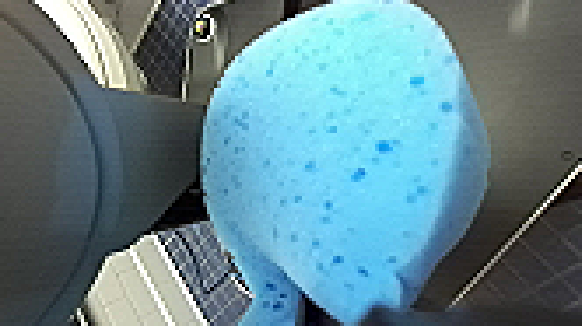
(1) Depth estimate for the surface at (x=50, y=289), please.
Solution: Approximately 8.8cm.
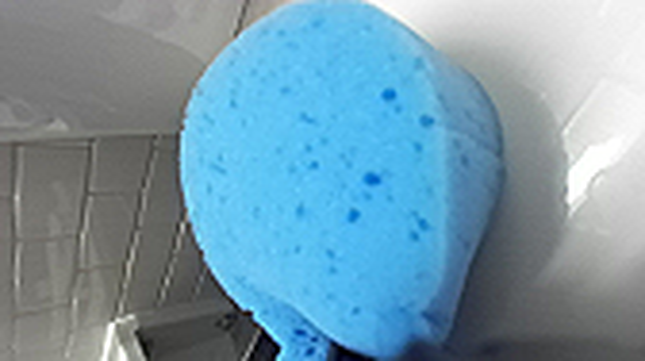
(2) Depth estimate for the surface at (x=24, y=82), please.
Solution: Approximately 22.9cm.
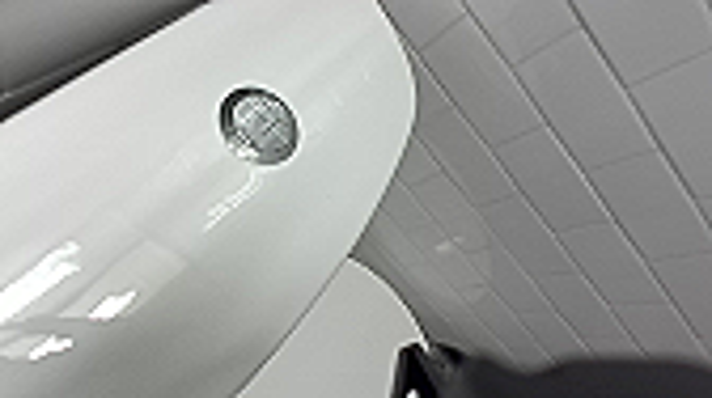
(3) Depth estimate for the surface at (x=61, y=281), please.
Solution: Approximately 18.2cm.
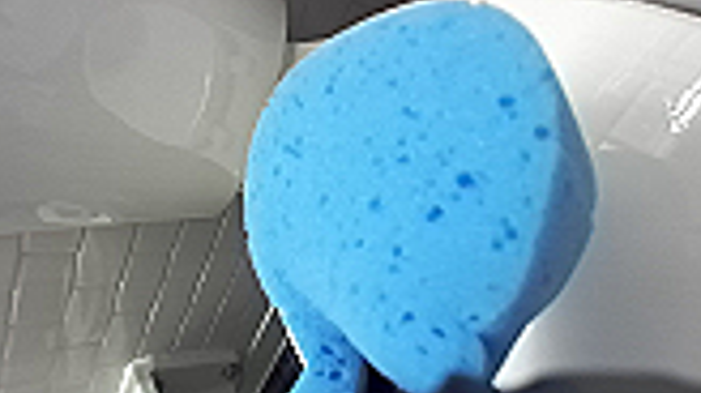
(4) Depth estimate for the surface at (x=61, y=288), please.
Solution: Approximately 65.7cm.
